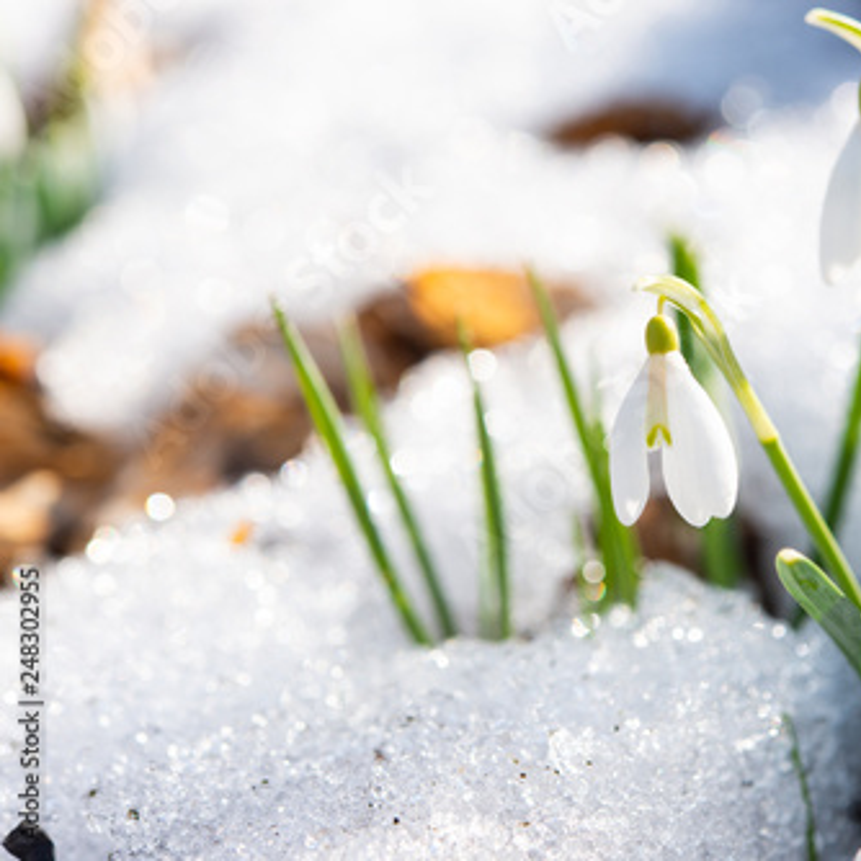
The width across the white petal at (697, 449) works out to 0.9 centimetres.
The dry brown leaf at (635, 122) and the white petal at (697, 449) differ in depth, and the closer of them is the white petal.
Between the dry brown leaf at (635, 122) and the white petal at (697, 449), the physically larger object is the dry brown leaf.
